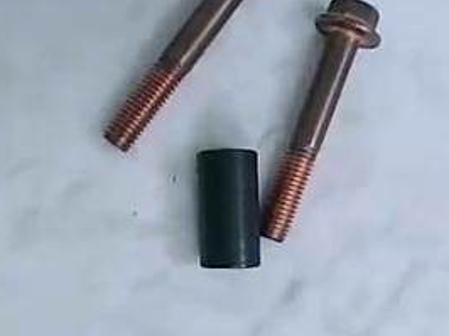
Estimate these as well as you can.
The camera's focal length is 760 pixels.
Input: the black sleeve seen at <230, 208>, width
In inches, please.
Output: Looks like 0.8 in.
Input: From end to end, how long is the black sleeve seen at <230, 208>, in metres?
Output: Around 0.034 m long.
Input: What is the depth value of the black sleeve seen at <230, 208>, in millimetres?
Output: The black sleeve seen at <230, 208> sits about 220 mm away.
